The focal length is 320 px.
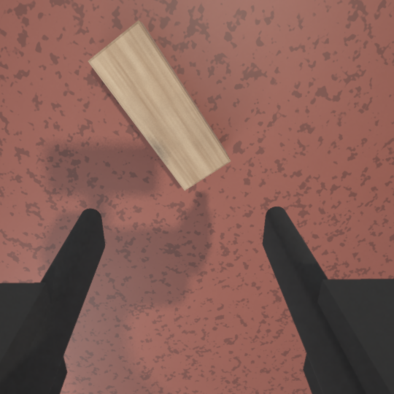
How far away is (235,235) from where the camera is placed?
0.295m

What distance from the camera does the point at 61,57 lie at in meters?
0.226

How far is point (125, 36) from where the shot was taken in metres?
0.196

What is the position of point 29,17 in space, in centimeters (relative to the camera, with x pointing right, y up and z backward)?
(-11.3, 12.1, -21.4)

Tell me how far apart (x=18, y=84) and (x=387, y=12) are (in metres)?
0.265

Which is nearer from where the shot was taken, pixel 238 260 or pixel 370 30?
pixel 370 30

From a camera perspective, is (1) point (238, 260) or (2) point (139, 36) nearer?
(2) point (139, 36)

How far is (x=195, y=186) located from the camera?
0.273 metres

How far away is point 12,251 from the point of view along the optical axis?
28.9cm

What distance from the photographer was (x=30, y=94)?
0.769 feet

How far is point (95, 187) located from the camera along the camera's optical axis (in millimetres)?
268

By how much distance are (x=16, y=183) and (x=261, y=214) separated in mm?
210

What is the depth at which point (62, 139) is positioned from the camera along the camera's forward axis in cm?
25.0

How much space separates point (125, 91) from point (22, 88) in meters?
0.085

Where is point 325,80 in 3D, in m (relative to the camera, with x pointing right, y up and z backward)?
(0.095, 0.086, -0.244)

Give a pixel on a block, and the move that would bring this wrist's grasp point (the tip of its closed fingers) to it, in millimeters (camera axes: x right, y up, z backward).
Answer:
[160,105], offset (-19, 75, -79)

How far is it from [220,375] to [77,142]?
0.300 meters
